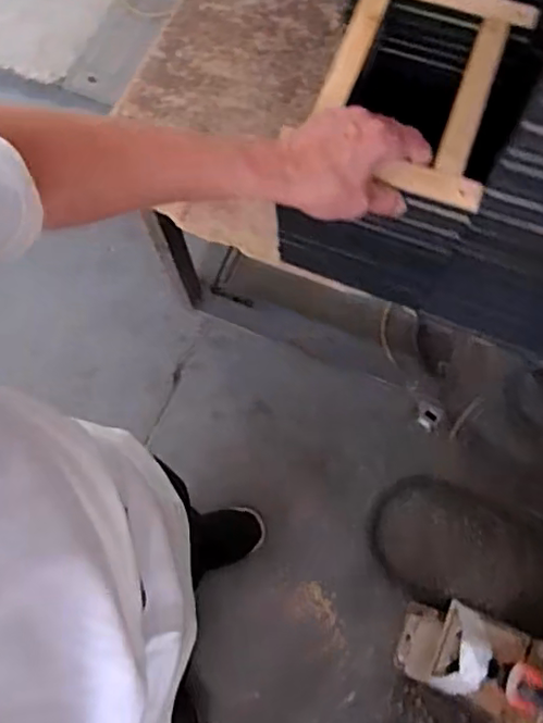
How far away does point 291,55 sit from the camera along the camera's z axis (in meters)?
0.970

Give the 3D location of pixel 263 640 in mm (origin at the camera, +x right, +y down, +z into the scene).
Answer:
(-19, 562, 1438)

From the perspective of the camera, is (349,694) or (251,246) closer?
(251,246)

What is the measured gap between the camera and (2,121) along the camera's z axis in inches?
16.66

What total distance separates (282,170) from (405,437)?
3.611 ft

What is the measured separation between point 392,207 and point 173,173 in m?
0.198

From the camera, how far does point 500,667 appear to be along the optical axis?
3.322 ft

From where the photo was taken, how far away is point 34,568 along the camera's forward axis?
30.9cm

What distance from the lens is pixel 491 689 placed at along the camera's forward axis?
1108 millimetres

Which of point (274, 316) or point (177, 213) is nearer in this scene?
point (177, 213)

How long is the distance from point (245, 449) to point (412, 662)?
1.744 feet

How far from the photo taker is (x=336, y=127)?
0.498 metres

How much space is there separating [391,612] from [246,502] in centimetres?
37.6

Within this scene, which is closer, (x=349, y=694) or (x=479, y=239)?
(x=479, y=239)

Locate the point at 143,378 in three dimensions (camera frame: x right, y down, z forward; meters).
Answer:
(-0.301, 0.030, 1.539)

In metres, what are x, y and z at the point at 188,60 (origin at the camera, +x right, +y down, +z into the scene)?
(-0.130, -0.476, 0.976)

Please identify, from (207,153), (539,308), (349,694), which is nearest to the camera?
(207,153)

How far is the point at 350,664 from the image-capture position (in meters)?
1.454

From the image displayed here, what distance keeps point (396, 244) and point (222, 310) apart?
87.1 centimetres

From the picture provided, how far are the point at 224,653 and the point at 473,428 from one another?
71.5 centimetres

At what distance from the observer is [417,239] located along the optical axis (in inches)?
24.42

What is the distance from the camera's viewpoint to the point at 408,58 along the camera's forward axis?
0.689 metres

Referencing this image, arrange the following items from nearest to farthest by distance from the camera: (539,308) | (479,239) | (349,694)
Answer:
(479,239)
(539,308)
(349,694)
